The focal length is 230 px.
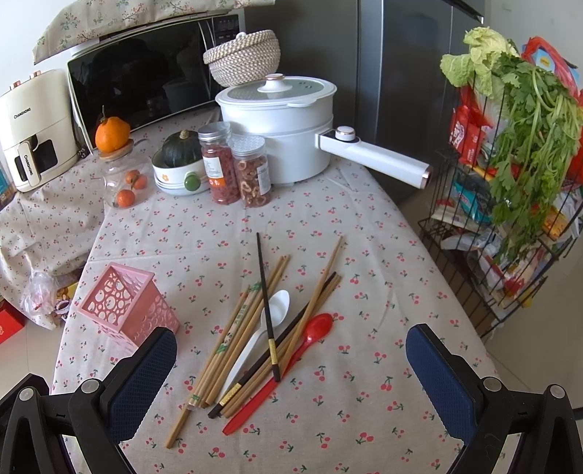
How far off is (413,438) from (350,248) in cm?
28.8

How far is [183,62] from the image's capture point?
0.54 metres

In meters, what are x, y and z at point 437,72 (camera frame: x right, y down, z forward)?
(0.503, -0.573, 0.697)

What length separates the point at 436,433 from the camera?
0.19 metres

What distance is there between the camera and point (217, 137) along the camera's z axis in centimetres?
42.1

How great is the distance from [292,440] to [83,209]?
74.2 cm

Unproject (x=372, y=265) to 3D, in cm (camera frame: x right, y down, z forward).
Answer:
(12.0, 4.3, 38.6)

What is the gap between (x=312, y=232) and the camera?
0.44 metres

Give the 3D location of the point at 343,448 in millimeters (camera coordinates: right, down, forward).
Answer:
(52, 211, 203)

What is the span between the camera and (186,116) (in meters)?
0.67

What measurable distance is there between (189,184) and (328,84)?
348 millimetres

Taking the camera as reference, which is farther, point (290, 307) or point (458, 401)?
point (290, 307)

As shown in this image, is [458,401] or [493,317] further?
[493,317]

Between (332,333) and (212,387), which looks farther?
(332,333)

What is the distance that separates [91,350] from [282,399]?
283 mm

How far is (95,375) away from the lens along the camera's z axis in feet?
0.84

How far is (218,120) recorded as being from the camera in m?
0.74

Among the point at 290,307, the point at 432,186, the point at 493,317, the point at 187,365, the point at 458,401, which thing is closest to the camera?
the point at 458,401

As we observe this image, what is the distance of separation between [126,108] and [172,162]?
23.2 centimetres

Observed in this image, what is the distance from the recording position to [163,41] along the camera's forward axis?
470 millimetres

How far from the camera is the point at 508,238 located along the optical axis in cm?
30.3

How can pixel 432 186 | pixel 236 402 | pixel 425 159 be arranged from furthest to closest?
1. pixel 432 186
2. pixel 425 159
3. pixel 236 402

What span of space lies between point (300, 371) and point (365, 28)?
0.71 meters
